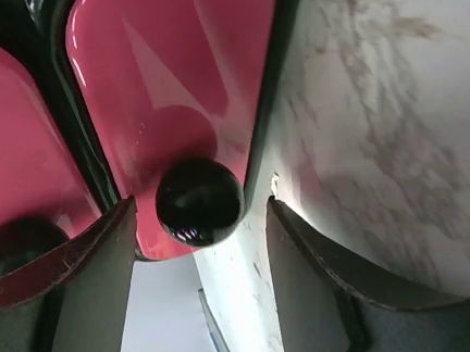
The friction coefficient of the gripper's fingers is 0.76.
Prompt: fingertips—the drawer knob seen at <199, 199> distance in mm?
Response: approximately 14mm

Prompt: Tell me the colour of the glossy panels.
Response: The glossy panels are pinkish-red.

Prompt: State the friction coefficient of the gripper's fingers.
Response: 0.76

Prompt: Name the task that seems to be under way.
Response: Grasping a round knob

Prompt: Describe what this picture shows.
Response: Two dark gripper fingers are positioned around a round black knob on a glossy pinkish-red panel with black edges, next to a pale marbled surface.

